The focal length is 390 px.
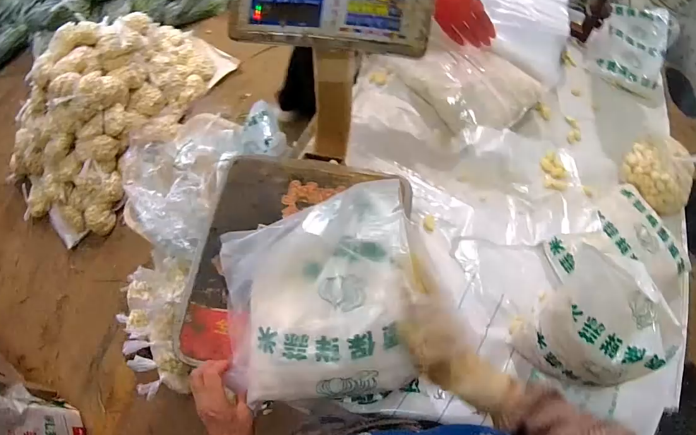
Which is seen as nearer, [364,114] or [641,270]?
[641,270]

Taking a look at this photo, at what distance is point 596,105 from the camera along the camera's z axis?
2.465 feet

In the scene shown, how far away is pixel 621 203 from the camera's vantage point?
597 mm

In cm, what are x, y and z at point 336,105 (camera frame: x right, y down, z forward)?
(-1.9, -17.8, 60.2)

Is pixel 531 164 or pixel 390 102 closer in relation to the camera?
pixel 531 164

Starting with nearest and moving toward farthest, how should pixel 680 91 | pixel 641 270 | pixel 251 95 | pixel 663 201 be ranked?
1. pixel 641 270
2. pixel 663 201
3. pixel 680 91
4. pixel 251 95

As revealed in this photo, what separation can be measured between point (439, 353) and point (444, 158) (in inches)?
15.62

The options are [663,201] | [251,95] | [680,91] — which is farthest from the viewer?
[251,95]

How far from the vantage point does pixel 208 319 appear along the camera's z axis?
49.3cm

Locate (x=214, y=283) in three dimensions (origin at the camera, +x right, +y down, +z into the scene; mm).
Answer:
(-187, 93, 517)

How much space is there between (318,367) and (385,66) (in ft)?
2.175

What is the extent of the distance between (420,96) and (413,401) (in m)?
0.568

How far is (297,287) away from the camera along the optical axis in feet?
1.371

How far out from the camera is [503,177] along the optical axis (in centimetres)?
66.6

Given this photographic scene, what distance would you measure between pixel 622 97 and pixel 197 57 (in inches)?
71.20

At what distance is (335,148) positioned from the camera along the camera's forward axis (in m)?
0.629

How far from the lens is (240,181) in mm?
579

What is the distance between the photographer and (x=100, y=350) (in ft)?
3.845

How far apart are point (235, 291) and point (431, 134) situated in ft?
1.512

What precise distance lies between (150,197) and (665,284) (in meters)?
1.220

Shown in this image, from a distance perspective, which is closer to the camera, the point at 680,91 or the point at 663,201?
the point at 663,201

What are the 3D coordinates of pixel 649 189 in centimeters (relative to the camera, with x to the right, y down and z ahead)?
(59.3, -5.3, 59.9)

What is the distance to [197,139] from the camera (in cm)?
112.2
